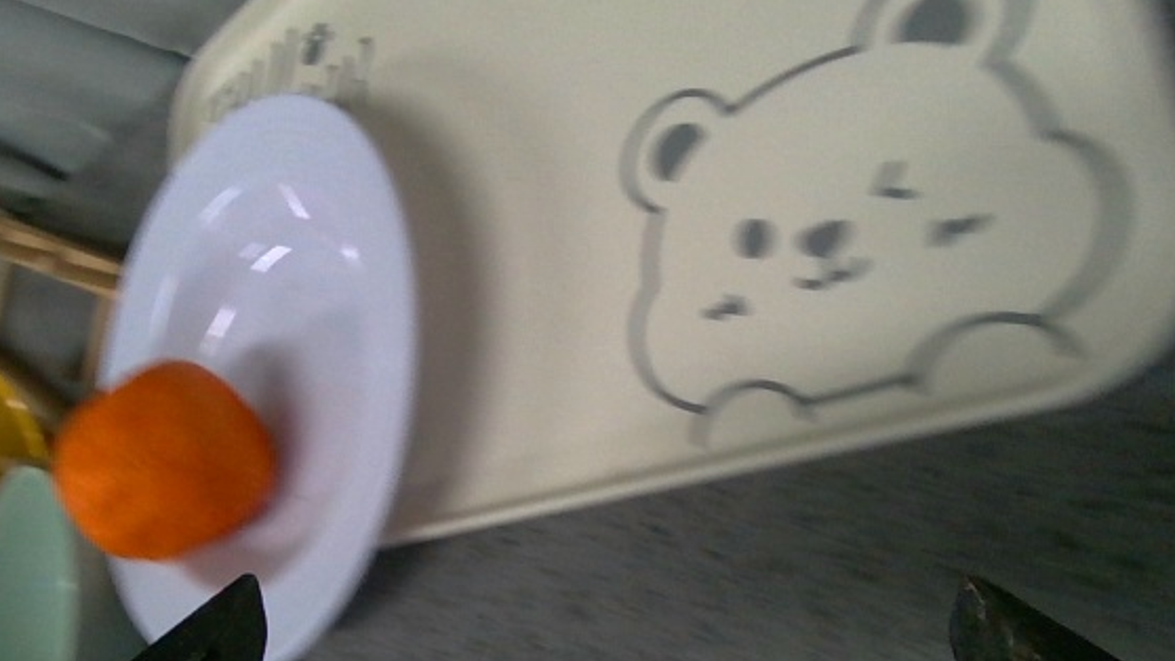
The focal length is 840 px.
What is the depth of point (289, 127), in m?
0.31
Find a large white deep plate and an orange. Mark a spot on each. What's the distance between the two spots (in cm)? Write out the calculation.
Large white deep plate: at (270, 264), depth ≈ 36.3 cm
Orange: at (163, 462), depth ≈ 28.9 cm
Difference across the image ≈ 8.3 cm
Depth difference = 36.3 - 28.9 = 7.4 cm
Total distance = √(difference across the image² + depth difference²) = √(8.3² + 7.4²) = 11.1 cm
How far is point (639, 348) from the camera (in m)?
0.23
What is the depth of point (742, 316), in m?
0.21
